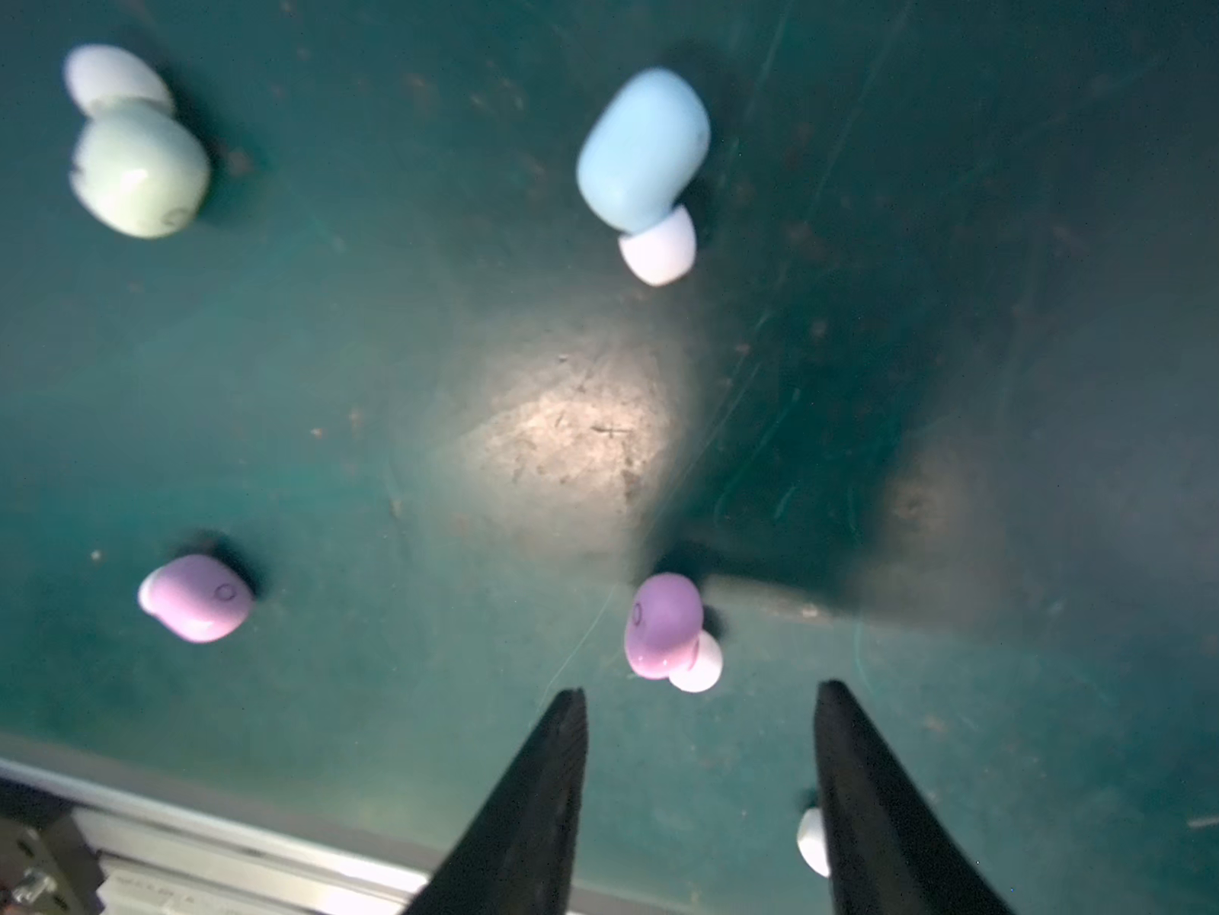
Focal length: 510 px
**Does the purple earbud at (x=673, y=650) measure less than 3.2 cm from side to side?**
Yes.

